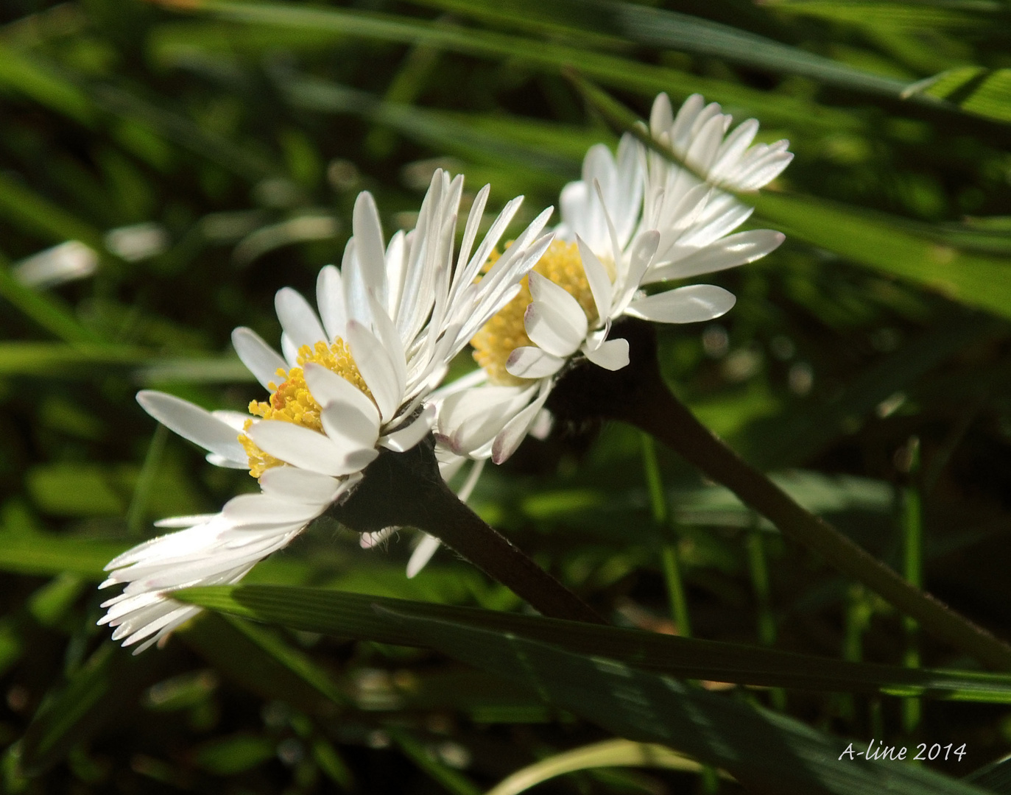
distance the daisy flower seen at x=325, y=393 to the flower stem seen at x=452, y=526 = 0.9 cm
the flower stem seen at x=452, y=526 depth (from camera) = 5.7 cm
camera-to-daisy flower seen at x=325, y=393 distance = 5.2 cm
the daisy flower seen at x=325, y=393 tip-to-tip length = 2.4 cm
